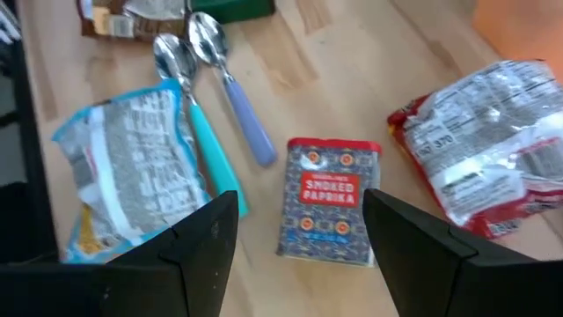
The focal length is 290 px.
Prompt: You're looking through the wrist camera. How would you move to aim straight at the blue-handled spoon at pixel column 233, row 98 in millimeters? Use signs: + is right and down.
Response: [-53, -14]

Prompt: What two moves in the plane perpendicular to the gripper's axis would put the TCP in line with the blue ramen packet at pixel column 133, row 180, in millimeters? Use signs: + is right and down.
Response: [-112, 29]

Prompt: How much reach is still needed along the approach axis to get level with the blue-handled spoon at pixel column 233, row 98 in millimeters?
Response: 168

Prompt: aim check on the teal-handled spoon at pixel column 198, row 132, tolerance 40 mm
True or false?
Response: false

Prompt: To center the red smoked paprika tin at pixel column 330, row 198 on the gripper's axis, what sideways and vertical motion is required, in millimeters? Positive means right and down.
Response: [22, 36]

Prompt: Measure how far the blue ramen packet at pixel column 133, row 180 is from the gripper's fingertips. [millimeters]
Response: 143

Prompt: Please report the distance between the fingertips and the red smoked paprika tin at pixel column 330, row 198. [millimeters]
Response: 82

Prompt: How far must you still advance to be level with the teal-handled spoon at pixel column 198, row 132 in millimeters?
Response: 146

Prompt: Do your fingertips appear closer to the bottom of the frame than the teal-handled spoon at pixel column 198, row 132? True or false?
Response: true

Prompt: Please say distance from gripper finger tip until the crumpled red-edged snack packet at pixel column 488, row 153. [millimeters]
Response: 153

